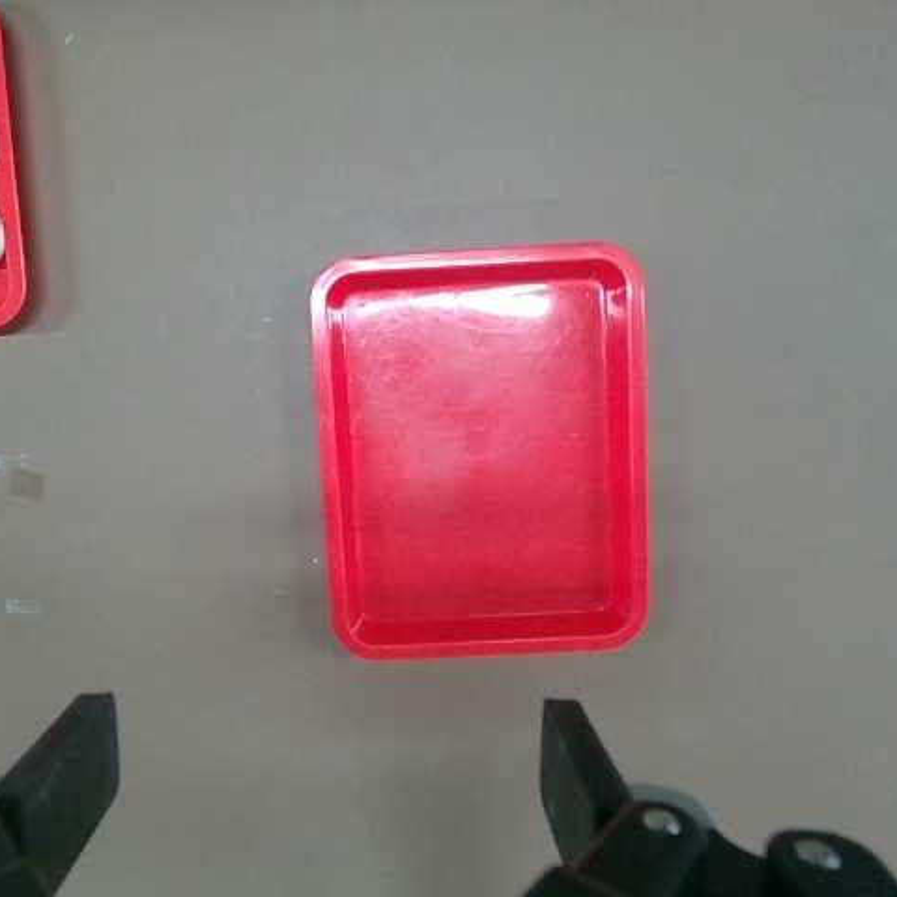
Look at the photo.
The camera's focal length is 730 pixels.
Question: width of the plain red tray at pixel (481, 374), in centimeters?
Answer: I'd put it at 26.4 cm.

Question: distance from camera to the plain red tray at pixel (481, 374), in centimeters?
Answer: It's about 60.6 cm away.

